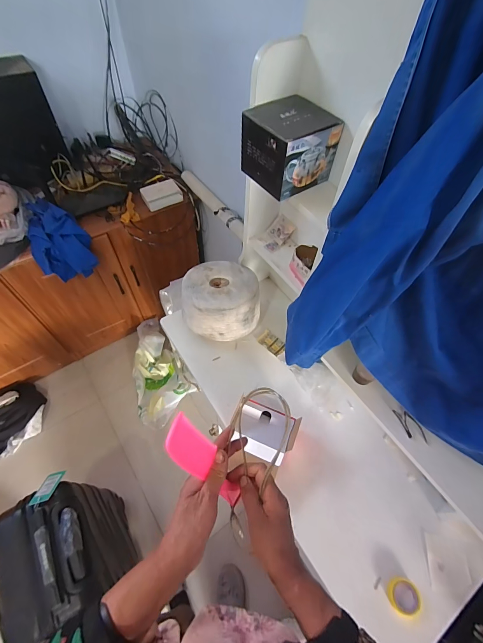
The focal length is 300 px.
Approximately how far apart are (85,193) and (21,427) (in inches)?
40.58

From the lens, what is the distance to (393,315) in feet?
1.866

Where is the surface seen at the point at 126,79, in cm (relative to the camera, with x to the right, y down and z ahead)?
(-47.6, -100.6, 126.2)

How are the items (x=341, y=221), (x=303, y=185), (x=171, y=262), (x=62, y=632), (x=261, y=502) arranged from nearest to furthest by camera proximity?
(x=62, y=632) < (x=261, y=502) < (x=341, y=221) < (x=303, y=185) < (x=171, y=262)

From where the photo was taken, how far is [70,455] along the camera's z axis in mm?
1416

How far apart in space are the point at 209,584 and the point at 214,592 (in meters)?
0.029

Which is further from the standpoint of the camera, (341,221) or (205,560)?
(205,560)

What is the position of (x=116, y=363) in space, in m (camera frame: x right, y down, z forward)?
(-0.646, 0.218, 1.570)

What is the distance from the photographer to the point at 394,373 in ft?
1.966

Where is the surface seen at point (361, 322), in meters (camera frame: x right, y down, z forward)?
(0.219, 0.002, 0.555)

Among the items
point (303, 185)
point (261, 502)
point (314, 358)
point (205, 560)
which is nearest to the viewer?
point (261, 502)

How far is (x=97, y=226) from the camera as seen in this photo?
3.675 ft

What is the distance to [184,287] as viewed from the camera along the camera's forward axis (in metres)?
0.767

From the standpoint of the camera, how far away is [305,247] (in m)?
0.699

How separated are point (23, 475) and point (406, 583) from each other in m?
1.457

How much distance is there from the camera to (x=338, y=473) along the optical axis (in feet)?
2.258

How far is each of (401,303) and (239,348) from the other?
43.2 centimetres

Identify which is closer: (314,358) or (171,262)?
(314,358)

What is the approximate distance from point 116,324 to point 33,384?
45.8 centimetres

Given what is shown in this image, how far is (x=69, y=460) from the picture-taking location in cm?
140.9

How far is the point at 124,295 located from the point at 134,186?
1.538 feet

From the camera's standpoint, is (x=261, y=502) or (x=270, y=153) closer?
(x=261, y=502)

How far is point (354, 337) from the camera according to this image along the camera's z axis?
593 mm
